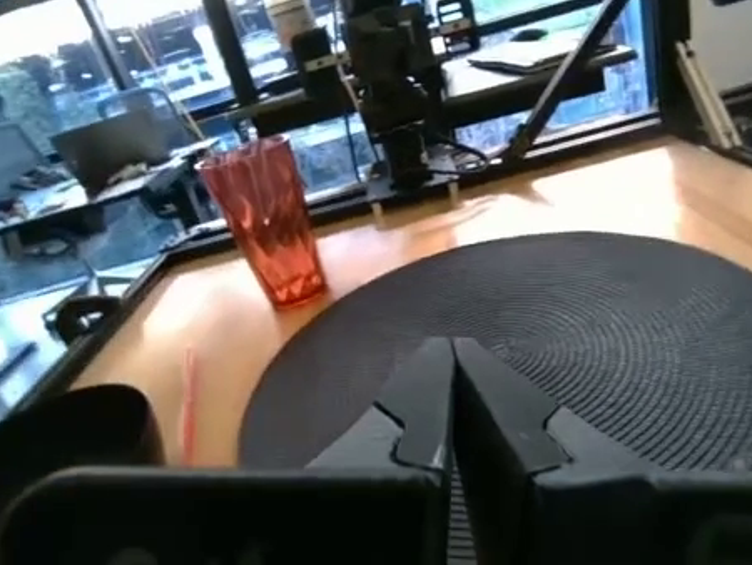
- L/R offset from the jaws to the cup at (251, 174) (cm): 15 to the left
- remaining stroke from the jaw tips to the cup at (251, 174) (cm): 41
